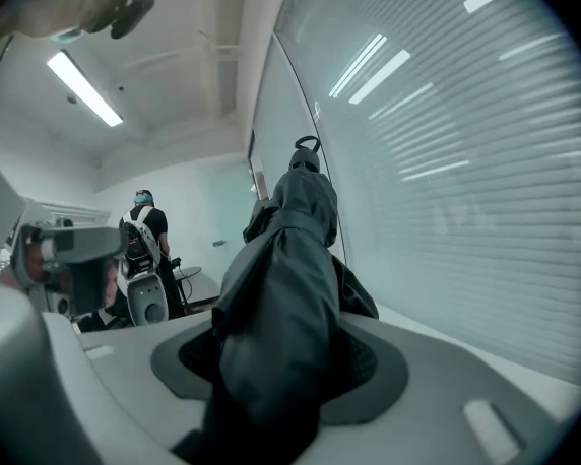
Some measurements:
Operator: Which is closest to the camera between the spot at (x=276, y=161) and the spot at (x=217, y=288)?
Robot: the spot at (x=276, y=161)
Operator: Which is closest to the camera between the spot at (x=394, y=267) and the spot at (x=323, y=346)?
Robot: the spot at (x=323, y=346)
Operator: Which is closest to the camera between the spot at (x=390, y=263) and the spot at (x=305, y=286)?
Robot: the spot at (x=305, y=286)
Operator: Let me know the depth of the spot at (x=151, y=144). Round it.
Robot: 205 centimetres
